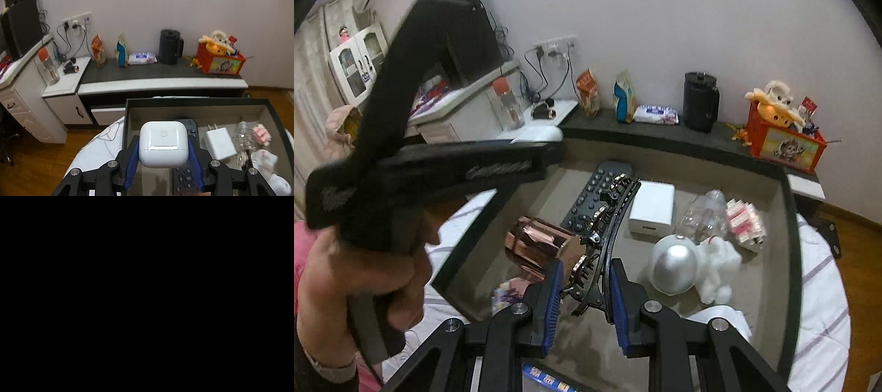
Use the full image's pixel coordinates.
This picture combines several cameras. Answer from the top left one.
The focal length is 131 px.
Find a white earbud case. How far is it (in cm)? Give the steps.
Position in the image: (163, 144)
Endpoints: (139, 144), (188, 144)
Apparent size = 188 - 139 = 49 px
Actual size ≈ 4.0 cm
Depth = focal length · actual size / apparent size = 131 · 4.0 / 49 = 10.7 cm
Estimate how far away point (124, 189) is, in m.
0.065
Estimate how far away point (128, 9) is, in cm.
66.0
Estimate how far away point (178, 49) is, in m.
0.789
